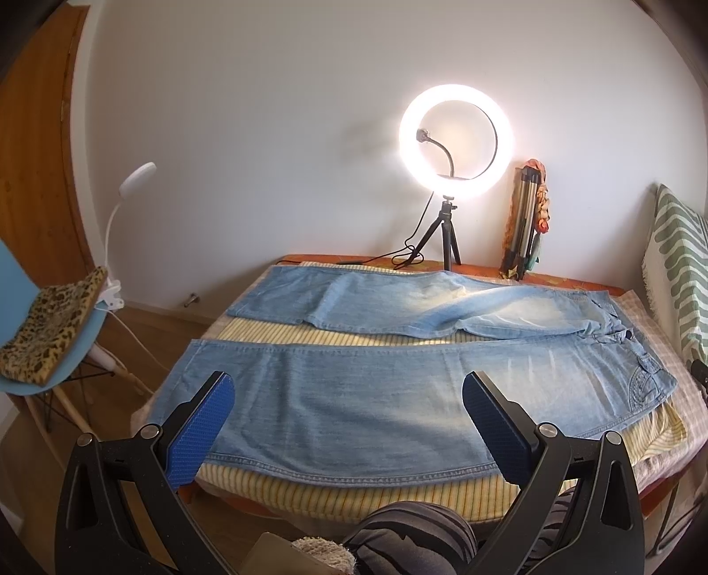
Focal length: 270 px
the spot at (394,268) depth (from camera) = 663 millimetres.
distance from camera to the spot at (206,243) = 854 millimetres.
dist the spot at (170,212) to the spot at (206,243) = 206 millimetres.
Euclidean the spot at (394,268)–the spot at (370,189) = 213 millimetres.
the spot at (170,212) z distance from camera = 821 millimetres.
